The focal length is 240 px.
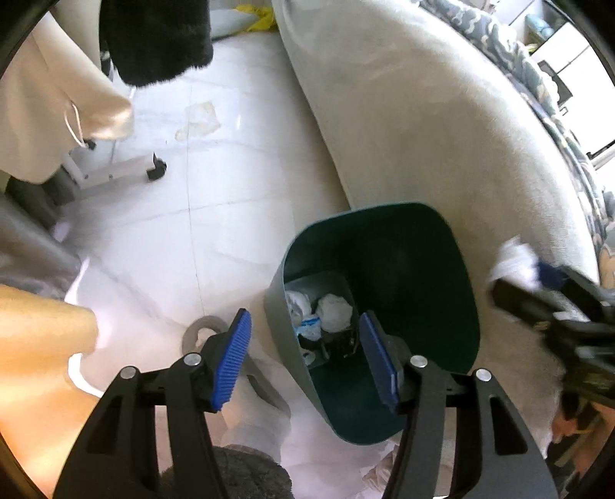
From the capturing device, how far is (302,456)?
37.8 cm

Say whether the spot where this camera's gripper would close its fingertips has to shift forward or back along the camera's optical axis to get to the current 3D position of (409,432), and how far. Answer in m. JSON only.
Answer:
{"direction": "back", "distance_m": 0.085}

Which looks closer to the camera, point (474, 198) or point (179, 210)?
point (474, 198)

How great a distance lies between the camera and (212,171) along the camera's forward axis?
0.49m

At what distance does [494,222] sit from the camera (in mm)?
197

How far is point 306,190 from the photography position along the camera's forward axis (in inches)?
21.44

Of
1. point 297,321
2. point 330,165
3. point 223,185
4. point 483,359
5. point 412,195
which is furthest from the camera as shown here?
point 330,165

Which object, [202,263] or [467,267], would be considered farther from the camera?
[202,263]

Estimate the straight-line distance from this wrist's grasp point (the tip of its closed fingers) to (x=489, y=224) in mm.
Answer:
226

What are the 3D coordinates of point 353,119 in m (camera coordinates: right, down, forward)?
(0.088, -0.251, 0.384)

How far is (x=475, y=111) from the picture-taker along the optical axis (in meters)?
0.19

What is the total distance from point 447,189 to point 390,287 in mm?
193

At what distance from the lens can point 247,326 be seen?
0.356ft

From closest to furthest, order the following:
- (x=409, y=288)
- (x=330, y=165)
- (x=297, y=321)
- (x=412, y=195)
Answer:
(x=412, y=195)
(x=409, y=288)
(x=297, y=321)
(x=330, y=165)

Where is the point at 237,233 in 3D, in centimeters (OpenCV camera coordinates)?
(-14.0, -4.2, 47.2)

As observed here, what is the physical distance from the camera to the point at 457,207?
0.24 meters

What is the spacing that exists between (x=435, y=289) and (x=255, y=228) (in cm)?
36.1

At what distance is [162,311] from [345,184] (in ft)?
1.45

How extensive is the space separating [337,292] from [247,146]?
1.354 ft

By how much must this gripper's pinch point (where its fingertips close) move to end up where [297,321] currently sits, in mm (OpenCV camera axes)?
(-14, 87, 286)

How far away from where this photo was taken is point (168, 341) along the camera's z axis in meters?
0.38

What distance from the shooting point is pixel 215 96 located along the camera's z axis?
558 millimetres

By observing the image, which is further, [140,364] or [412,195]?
[140,364]

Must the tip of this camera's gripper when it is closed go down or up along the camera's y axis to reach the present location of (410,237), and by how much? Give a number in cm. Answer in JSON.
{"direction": "up", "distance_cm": 5.8}

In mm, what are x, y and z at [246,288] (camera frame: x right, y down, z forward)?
(-115, 68, 449)

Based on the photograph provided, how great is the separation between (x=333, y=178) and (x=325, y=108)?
0.18 metres

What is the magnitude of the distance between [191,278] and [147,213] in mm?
181
